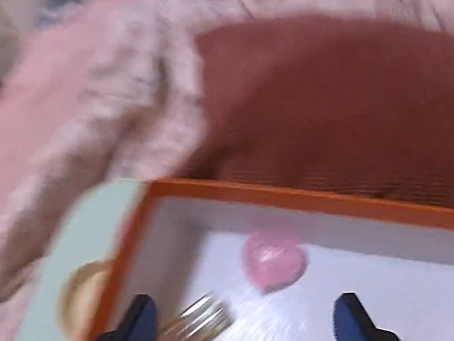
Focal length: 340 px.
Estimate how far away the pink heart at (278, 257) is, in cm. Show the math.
True span ≈ 4.0 cm
Opposite edges: (245, 267), (303, 250)
Span in the image = √((303 − 245)² + (267 − 250)²) = 60 px
Distance = focal length × true span / span in the image = 340 × 4.0 / 60 = 22.7 cm
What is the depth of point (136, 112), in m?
0.484
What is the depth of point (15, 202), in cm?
36.7
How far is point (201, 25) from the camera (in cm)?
51.7
